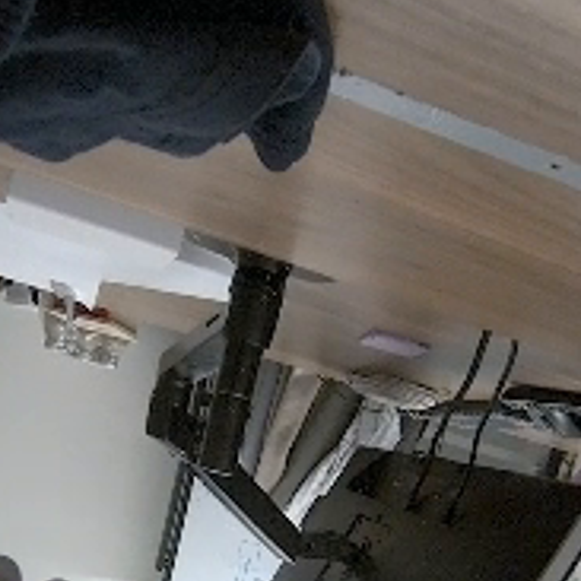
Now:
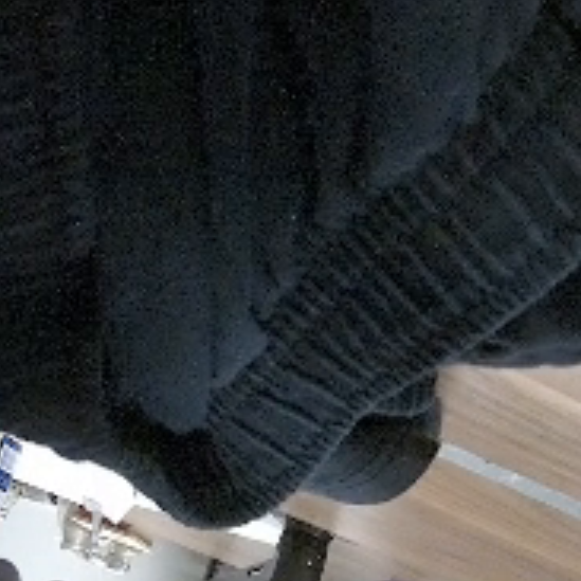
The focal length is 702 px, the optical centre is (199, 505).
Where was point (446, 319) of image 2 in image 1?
out of view
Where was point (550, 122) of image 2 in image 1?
out of view
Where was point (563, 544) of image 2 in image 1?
[512, 215]
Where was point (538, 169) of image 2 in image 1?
out of view
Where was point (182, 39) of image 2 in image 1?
out of view
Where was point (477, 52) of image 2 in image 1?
out of view
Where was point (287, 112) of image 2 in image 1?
out of view
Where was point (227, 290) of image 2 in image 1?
out of view
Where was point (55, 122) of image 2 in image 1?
out of view
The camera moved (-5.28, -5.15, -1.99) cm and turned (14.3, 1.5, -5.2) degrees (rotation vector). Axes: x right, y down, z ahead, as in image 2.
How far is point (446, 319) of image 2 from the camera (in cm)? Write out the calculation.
Match in image 1: out of view, so can't triangulate
Depth by eye ≈ 13.6 cm
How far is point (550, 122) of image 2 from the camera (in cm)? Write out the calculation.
Match in image 1: out of view, so can't triangulate
Depth by eye ≈ 11.5 cm
